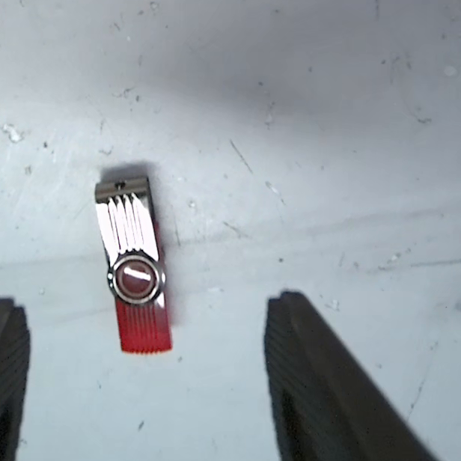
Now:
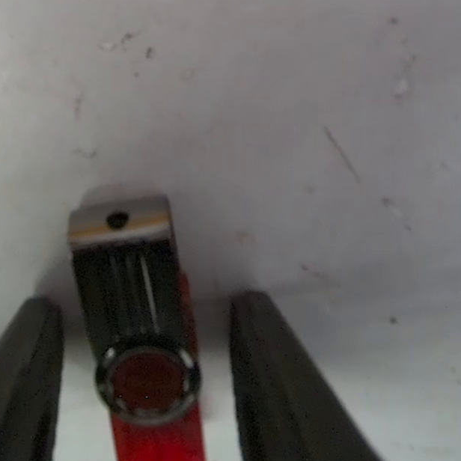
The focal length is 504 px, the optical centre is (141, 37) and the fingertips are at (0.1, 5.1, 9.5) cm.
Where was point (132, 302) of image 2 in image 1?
[129, 229]
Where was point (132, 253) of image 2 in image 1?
[128, 200]
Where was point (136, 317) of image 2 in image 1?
[131, 239]
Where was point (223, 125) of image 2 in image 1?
[176, 138]
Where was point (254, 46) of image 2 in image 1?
[190, 96]
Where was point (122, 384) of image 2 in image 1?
[122, 278]
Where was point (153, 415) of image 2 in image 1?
[138, 297]
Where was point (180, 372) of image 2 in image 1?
[154, 274]
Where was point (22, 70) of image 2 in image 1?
[74, 106]
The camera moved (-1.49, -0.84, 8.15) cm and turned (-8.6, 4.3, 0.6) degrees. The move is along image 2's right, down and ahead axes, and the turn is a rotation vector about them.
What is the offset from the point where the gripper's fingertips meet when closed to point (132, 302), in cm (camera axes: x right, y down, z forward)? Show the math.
Same point in image 1: (129, 229)
Lens distortion: small
Without the rotation = (129, 229) rotated by (8.6, -4.3, -0.6) degrees = (94, 147)
Shift in y = 147 − 302 = -155 px
Pixels from centre = 147 − 37 = 110 px
Depth = (focal length × move down − pixels from centre × move ahead) ÷ shift = (504 × (-0.84) − 110 × 8.15) ÷ (-155) = (-423.36 − 896.5) ÷ (-155) = -1319.86 ÷ (-155) = 8.5 cm
Right of the camera ≈ -0.2 cm
Down from the camera ≈ 4.2 cm
From the fingertips = (right, down, depth) − fingertips = (-0.2, 4.2, 8.5) − (0.1, 5.1, 9.5) = (-0.3, -0.9, -1.0) cm
Would the fingertips close on that exact spot? maybe
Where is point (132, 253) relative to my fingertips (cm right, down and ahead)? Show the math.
Same point in image 1: (128, 200)
Lens distortion: small
Without the rotation = (128, 200) rotated by (8.6, -4.3, -0.6) degrees = (92, 121)
Shift in y = 121 − 253 = -132 px
Pixels from centre = 121 − 37 = 84 px
Depth = (focal length × move down − pixels from centre × move ahead) ÷ shift = (504 × (-0.84) − 84 × 8.15) ÷ (-132) = (-423.36 − 684.6) ÷ (-132) = -1107.96 ÷ (-132) = 8.4 cm
Right of the camera ≈ -0.2 cm
Down from the camera ≈ 3.4 cm
From the fingertips = (right, down, depth) − fingertips = (-0.2, 3.4, 8.4) − (0.1, 5.1, 9.5) = (-0.3, -1.7, -1.1) cm
Would the fingertips close on that exact spot? no
